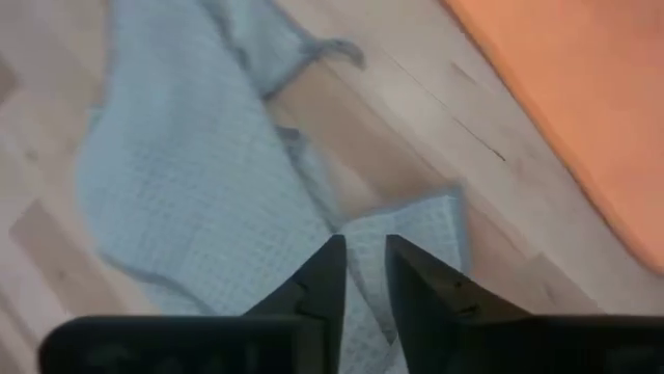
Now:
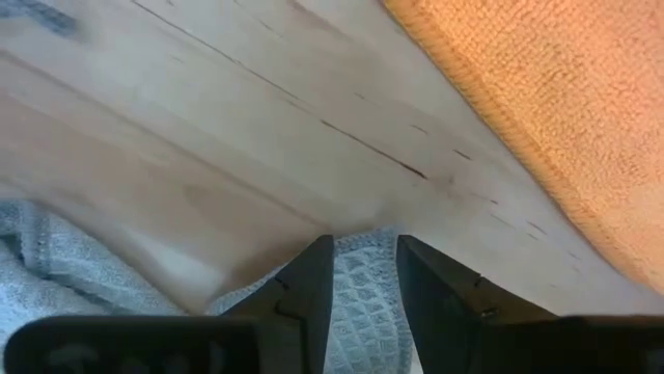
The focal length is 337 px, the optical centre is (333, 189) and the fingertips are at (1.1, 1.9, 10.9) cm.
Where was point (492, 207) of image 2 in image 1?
[542, 185]
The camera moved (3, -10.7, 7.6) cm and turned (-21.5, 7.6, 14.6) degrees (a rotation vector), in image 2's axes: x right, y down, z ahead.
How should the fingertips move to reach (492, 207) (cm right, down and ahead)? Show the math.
In image 1: (542, 185)
Lens distortion: small
With the camera's turn undone = (542, 185) rotated by (21.5, -7.6, -14.6) degrees = (478, 7)
Disparity in y = 7 − 207 = -200 px
Pixels from centre = 7 − 189 = -182 px
Depth = (focal length × move down − pixels from centre × move ahead) ÷ disparity = (337 × (-10.7) − (-182) × 7.6) ÷ (-200) = (-3605.9 − (-1383.2)) ÷ (-200) = -2222.7 ÷ (-200) = 11.1 cm
Right of the camera = (x − centre x) × depth ÷ focal length = (492 − 333) × 11.1 ÷ 337 = 5.2 cm
Down from the camera = (y − centre y) × depth ÷ focal length = (207 − 189) × 11.1 ÷ 337 = 0.6 cm
Offset = (right, down, depth) − fingertips = (5.2, 0.6, 11.1) − (1.1, 1.9, 10.9) = (4.1, -1.3, 0.2) cm
Would the fingertips close on that exact spot? maybe
